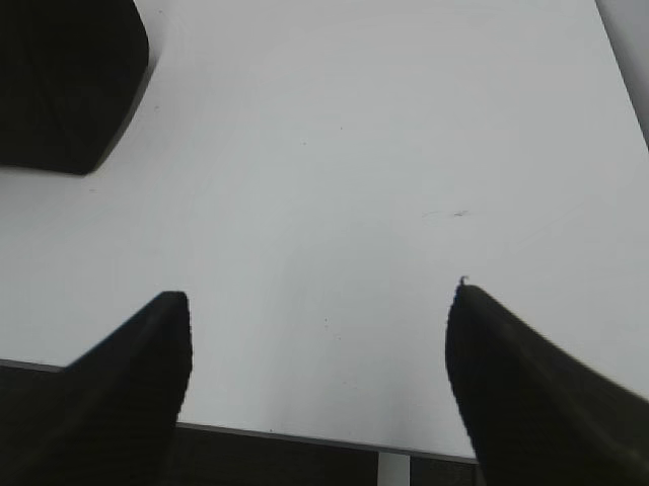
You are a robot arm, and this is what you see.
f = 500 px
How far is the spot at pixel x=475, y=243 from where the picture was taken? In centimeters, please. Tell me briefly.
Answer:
Maybe 38.6cm.
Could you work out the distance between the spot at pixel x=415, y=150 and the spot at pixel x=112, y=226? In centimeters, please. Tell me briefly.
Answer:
roughly 25.2cm
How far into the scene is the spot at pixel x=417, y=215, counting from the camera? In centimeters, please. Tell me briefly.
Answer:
Looks like 39.6cm.
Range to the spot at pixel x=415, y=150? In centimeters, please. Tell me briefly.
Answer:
Looks like 43.1cm.
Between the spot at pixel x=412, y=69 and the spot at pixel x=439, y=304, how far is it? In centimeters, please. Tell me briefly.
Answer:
I get 24.4cm.
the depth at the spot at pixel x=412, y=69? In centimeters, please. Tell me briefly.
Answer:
Depth: 48.4cm.
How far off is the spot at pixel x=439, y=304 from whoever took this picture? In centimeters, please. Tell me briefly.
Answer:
35.7cm from the camera.
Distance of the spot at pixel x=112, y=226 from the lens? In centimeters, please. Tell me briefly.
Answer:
Depth: 37.2cm.
